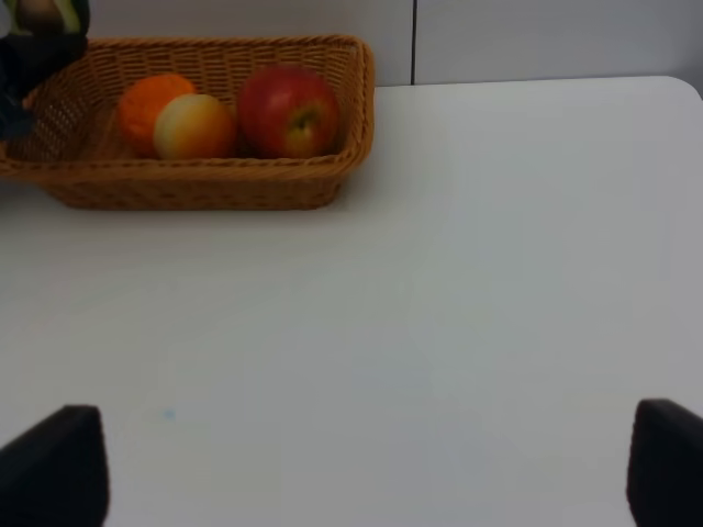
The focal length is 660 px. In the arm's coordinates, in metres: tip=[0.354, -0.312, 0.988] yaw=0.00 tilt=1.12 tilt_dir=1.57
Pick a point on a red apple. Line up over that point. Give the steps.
Red apple: at (289, 107)
Spot straight below the gripper: below the picture
Offset right in the picture ≈ -0.052 m
Offset up in the picture ≈ 0.388 m
Picture right, in the arm's axes = (cos(yaw), sin(yaw)) = (cos(0.00), sin(0.00)) = (1.000, 0.000)
Picture up, in the arm's axes = (-sin(yaw), cos(yaw)) = (0.000, 1.000)
Move = offset right × picture right + offset up × picture up = -0.052 × (1.000, 0.000) + 0.388 × (0.000, 1.000) = (-0.052, 0.388) m
Goal = tip + move = (0.354, -0.312) + (-0.052, 0.388) = (0.302, 0.076) m
Length of the move = √((-0.052)² + 0.388²) = 0.391 m
Lined up before moving (within 0.02 m)? 0.391 ≥ 0.02, so no
